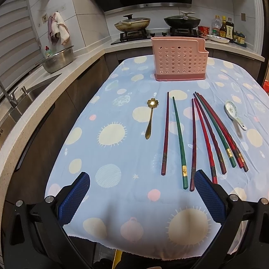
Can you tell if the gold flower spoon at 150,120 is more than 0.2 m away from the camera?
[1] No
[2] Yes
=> 2
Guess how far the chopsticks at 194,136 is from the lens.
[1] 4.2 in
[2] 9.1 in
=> 2
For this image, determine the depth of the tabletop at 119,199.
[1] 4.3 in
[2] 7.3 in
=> 2
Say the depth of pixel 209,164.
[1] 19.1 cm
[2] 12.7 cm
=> 1
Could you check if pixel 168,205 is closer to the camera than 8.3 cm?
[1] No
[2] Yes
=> 1
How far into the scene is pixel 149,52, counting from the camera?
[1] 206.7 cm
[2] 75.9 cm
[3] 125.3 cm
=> 2
